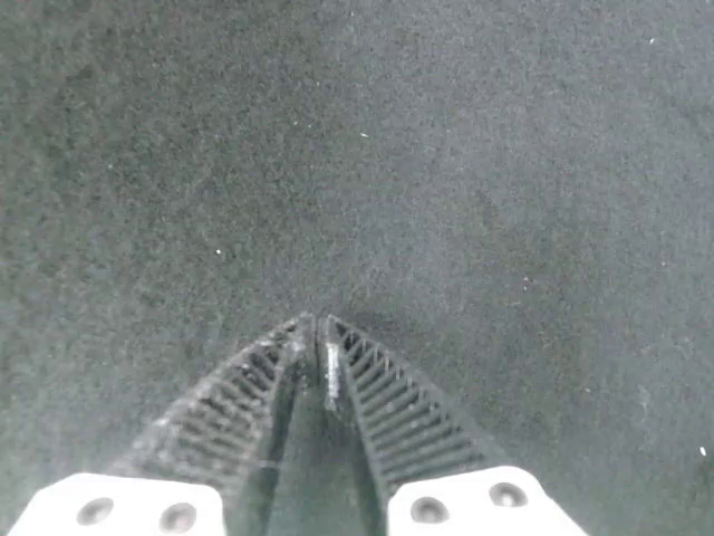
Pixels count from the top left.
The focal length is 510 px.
Question: From the camera's point of view, which is nearer: the spot at pixel x=422, y=133 or the spot at pixel x=30, y=229?
Answer: The spot at pixel x=30, y=229.

Question: What distance is the spot at pixel x=64, y=507 from the camera at?
Answer: 7.2cm.

Question: Is the spot at pixel x=542, y=324 more distant from the camera than 30cm?
Answer: No.

